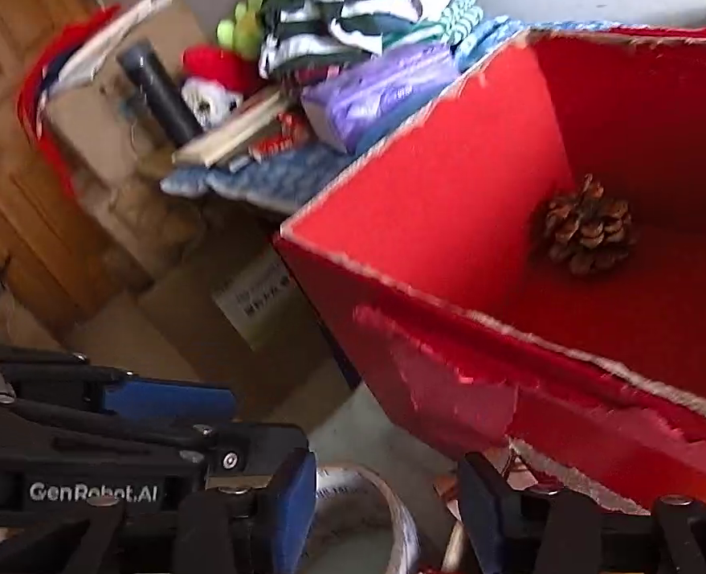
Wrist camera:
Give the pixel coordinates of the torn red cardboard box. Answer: (385, 308)
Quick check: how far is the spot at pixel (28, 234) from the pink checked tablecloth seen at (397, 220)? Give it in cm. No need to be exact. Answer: pink checked tablecloth not found
